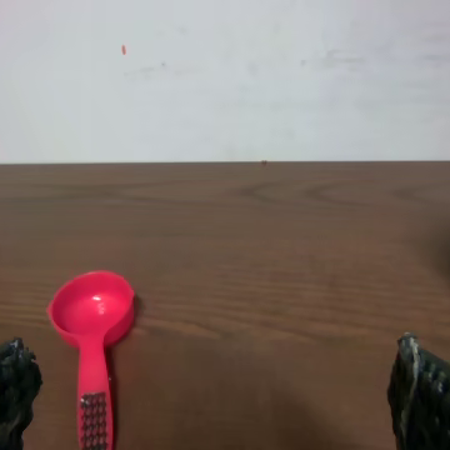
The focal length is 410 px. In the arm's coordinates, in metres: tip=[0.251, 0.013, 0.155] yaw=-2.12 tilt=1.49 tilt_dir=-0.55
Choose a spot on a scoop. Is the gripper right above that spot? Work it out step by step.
Scoop: at (90, 310)
Going straight down, the gripper lands: below the image
Gap right in the image ≈ -0.115 m
Gap up in the image ≈ 0.192 m
Image right, in the arm's axes = (cos(yaw), sin(yaw)) = (cos(-2.12), sin(-2.12)) = (-0.522, -0.853)
Image up, in the arm's axes = (-sin(yaw), cos(yaw)) = (0.853, -0.522)
Move = gap right × image right + gap up × image up = -0.115 × (-0.522, -0.853) + 0.192 × (0.853, -0.522) = (0.224, -0.002) m
Target = tip + move = (0.251, 0.013) + (0.224, -0.002) = (0.475, 0.011) m
Distance to move = √(0.224² + (-0.002)²) = 0.224 m
Lined up (within 0.02 m)? 0.224 ≥ 0.02, so no
